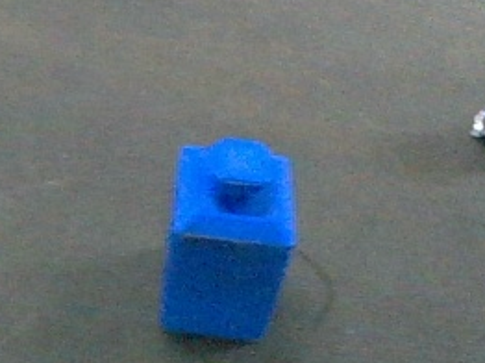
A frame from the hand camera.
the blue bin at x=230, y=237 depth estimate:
27.4 cm
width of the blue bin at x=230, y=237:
4.5 cm
